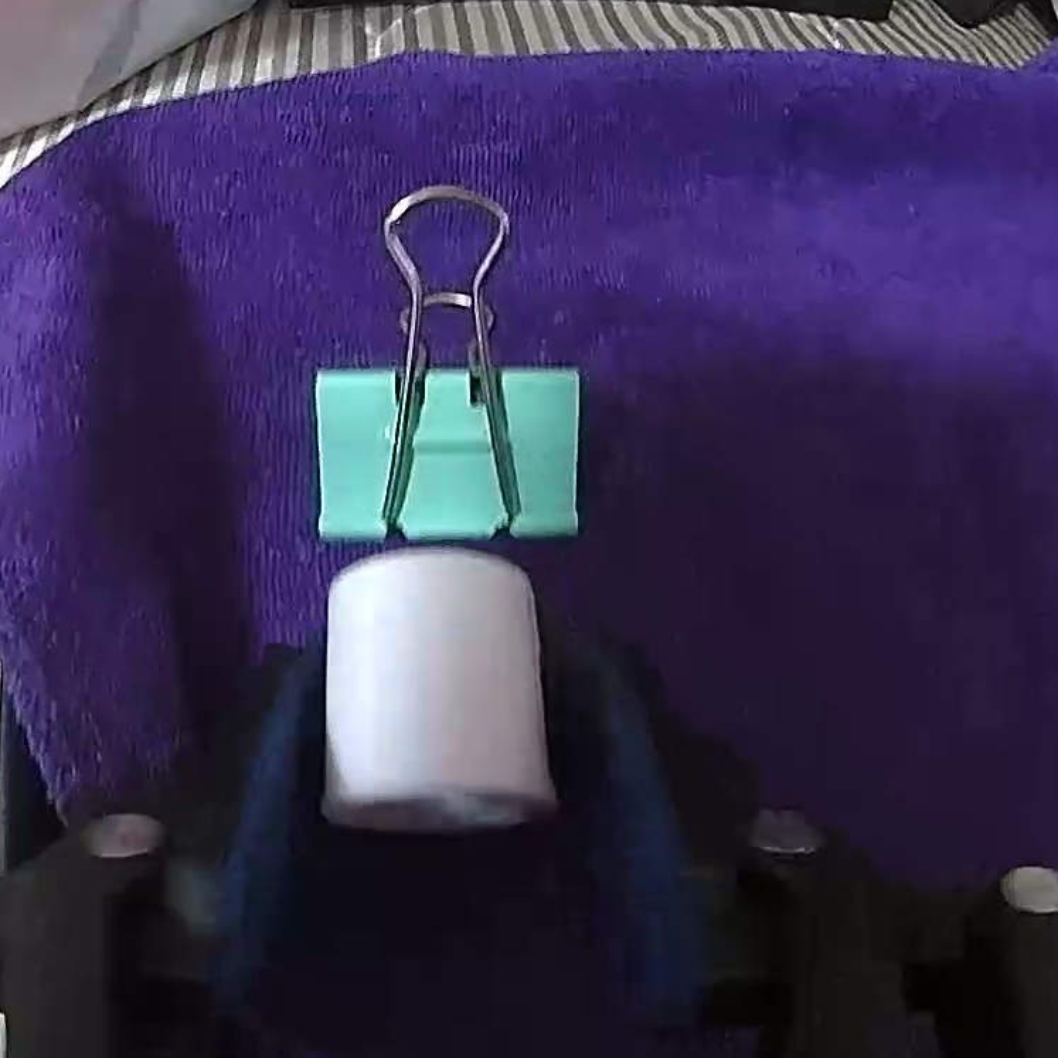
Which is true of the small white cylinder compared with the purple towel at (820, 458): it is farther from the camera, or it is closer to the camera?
closer
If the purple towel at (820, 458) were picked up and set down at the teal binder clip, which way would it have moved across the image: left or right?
left
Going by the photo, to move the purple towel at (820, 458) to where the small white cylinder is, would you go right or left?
left
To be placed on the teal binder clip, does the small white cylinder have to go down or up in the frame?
up
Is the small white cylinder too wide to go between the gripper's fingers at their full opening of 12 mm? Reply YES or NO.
YES
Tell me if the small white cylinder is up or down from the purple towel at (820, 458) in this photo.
down
